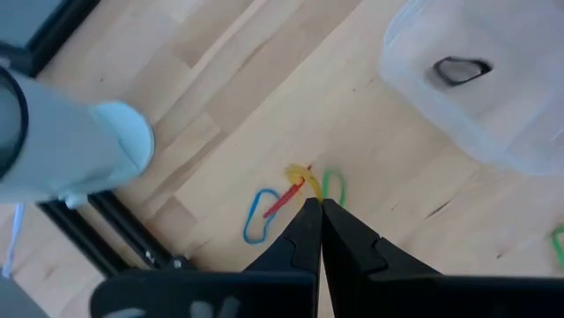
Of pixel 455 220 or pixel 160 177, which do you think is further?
pixel 160 177

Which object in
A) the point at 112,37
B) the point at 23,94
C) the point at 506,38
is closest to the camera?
the point at 23,94

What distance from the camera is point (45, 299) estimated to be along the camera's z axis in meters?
0.382

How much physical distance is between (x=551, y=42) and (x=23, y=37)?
63.0 cm

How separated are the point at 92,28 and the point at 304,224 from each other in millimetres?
418

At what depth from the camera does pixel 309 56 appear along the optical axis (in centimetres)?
33.7

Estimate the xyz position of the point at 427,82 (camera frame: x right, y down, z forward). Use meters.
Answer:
(0.165, -0.091, 0.326)

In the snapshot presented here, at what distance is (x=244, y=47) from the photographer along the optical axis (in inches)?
13.52

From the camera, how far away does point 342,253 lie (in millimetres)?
72

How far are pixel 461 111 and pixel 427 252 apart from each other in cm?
16.8

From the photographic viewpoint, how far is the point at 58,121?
9.44 inches

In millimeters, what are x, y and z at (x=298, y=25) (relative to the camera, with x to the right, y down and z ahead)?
(16, -162, 337)

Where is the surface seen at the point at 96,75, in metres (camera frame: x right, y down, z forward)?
(-0.241, -0.111, 0.362)

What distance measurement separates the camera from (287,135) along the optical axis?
0.345m

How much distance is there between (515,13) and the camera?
1.033 feet

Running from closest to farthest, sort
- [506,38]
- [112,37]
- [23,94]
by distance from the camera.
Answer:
[23,94] < [506,38] < [112,37]

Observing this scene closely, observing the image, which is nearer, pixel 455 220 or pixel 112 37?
pixel 455 220

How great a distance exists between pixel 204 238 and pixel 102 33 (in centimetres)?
28.9

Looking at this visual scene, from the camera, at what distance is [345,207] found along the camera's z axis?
1.127ft

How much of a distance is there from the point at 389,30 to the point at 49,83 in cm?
43.1

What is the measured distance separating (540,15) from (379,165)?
0.239 meters

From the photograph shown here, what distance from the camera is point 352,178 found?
0.341 metres

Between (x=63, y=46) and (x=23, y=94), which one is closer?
(x=23, y=94)
